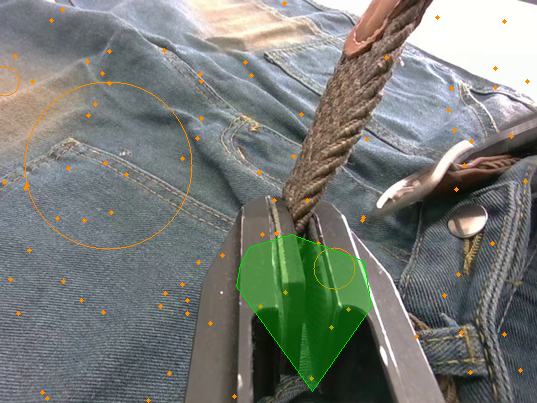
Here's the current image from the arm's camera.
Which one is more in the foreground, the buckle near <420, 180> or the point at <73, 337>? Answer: The point at <73, 337>.
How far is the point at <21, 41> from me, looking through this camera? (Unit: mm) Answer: 260 millimetres.
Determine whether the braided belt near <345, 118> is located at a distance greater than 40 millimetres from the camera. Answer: Yep.
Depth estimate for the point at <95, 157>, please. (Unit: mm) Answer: 193 millimetres.
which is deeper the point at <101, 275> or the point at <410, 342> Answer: The point at <101, 275>.
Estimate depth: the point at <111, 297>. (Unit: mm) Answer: 141 millimetres.
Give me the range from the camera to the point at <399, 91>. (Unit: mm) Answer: 281 millimetres.
